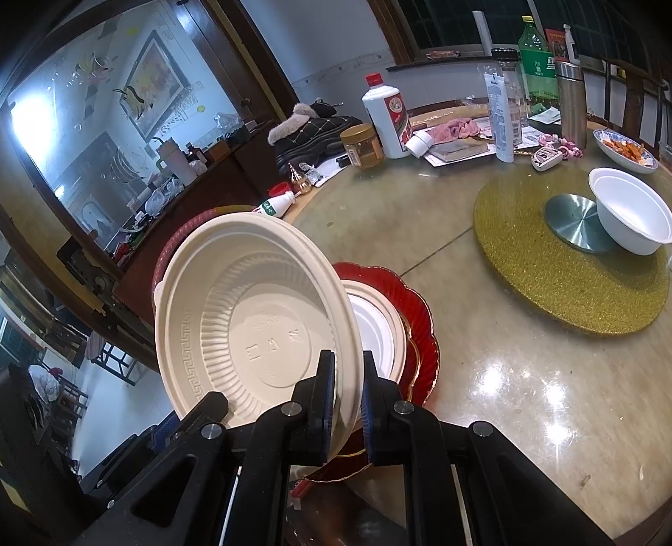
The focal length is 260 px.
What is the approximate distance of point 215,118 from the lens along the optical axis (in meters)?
1.18

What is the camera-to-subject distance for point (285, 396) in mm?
154

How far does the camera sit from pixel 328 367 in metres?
0.10

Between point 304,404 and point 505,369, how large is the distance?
0.716ft

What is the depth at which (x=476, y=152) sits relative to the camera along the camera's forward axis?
0.40 meters

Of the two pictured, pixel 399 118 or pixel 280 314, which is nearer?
pixel 280 314

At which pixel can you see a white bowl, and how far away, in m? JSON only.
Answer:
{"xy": [377, 329], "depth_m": 0.196}

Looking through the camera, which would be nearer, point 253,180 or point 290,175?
point 290,175

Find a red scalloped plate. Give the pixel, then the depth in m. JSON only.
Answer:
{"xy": [419, 320], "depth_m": 0.194}

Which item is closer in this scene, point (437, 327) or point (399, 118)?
point (437, 327)

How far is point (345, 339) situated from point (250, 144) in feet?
4.92

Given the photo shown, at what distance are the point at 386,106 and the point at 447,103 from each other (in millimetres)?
554

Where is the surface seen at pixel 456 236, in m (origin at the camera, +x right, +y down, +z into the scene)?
(0.167, -0.053, 0.335)

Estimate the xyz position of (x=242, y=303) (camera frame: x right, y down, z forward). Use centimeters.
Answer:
(-6.5, 2.0, 17.2)

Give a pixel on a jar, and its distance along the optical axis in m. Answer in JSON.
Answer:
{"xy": [362, 144], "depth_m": 0.471}

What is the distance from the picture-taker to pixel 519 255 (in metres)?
0.25

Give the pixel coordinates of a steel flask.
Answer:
[570, 100]

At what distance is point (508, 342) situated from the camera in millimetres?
217

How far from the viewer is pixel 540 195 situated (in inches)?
11.34

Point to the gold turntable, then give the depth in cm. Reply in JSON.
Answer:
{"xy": [546, 274], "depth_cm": 21.9}

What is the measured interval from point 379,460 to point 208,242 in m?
0.14

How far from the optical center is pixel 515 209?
0.29 m
